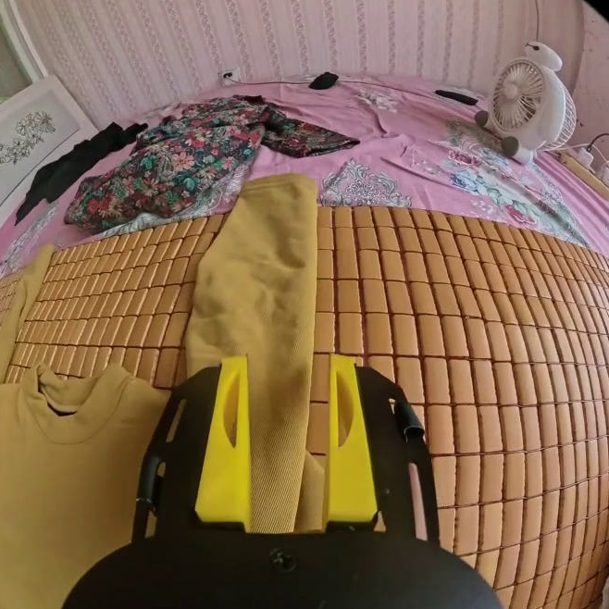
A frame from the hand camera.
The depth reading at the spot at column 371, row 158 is 35.5 centimetres.
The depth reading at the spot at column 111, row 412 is 16.7 centimetres.
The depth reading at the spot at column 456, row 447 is 14.4 centimetres.
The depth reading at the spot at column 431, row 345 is 18.8 centimetres.
